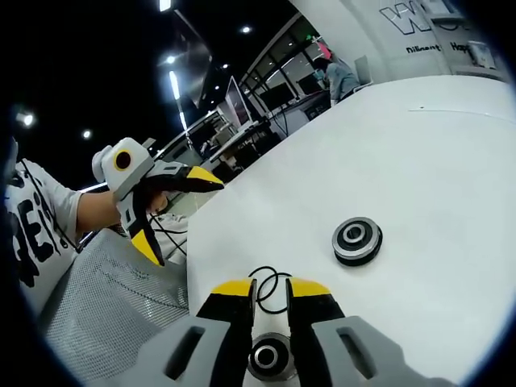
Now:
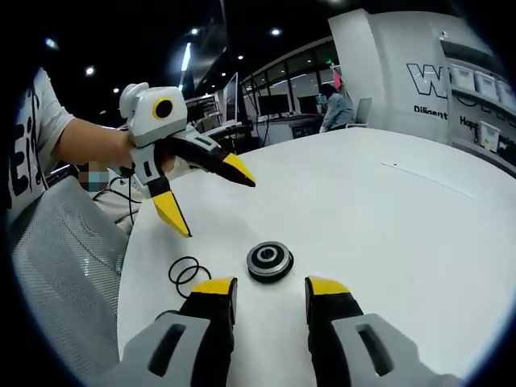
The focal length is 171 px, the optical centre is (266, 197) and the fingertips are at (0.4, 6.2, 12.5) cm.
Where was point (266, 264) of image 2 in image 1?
[355, 244]
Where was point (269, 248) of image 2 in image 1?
[355, 226]
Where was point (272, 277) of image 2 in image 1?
[362, 259]
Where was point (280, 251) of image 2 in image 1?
[368, 226]
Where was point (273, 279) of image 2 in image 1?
[363, 260]
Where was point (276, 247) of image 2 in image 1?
[362, 223]
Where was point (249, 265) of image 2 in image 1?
[336, 249]
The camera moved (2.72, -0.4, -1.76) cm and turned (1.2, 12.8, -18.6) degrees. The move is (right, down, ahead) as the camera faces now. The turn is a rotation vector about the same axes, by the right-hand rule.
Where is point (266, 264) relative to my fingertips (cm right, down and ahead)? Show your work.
Match in image 1: (355, 244)
Lens distortion: too large to triangulate
Depth ≈ 14.5 cm
Right of the camera ≈ 0.0 cm
Down from the camera ≈ 5.9 cm
From the fingertips = (right, down, depth) - fingertips = (0.0, 5.9, 14.5) - (0.4, 6.2, 12.5) = (-0.4, -0.3, 2.0) cm
Between the fingers? no
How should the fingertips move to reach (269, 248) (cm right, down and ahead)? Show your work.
Match in image 1: (355, 226)
Lens distortion: too large to triangulate
Depth ≈ 16.0 cm
Right of the camera ≈ 0.4 cm
Down from the camera ≈ 4.9 cm
From the fingertips = (right, down, depth) - fingertips = (0.4, 4.9, 16.0) - (0.4, 6.2, 12.5) = (0.0, -1.3, 3.5) cm
Between the fingers? no
